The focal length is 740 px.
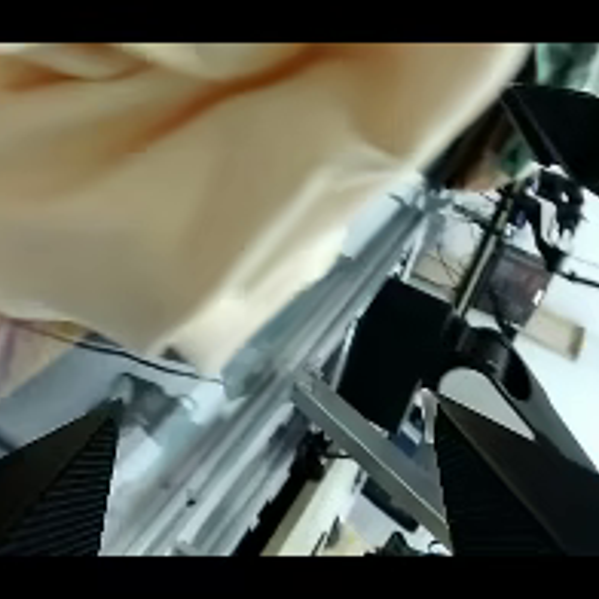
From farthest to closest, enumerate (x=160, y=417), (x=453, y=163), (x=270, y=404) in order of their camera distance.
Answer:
(x=453, y=163), (x=270, y=404), (x=160, y=417)

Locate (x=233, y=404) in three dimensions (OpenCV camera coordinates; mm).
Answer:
(-45, 72, 497)

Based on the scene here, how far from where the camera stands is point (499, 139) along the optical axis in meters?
0.858

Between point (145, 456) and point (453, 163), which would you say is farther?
point (453, 163)

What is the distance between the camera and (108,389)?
0.312 m

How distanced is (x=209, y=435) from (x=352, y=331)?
9.09 inches

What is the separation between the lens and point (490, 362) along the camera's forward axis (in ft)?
2.150

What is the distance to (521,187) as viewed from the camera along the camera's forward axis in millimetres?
2761

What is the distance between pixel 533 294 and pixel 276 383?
2927mm

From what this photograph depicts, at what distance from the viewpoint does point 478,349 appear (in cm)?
66.9

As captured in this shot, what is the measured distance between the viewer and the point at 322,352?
598mm

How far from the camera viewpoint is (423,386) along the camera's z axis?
680mm

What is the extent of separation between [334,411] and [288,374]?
1.96 inches

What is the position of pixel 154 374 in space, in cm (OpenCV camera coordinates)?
(-6.9, 3.6, 34.7)

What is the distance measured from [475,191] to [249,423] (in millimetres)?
524

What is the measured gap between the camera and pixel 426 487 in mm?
505

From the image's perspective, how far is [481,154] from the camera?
2.842 ft

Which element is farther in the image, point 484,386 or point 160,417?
point 484,386

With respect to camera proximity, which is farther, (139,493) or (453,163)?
(453,163)

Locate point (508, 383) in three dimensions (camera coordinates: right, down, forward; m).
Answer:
(0.186, 0.075, 0.659)

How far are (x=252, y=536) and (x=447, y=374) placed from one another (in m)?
0.232

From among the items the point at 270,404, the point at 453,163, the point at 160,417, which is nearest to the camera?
the point at 160,417

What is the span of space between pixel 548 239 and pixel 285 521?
2172 mm
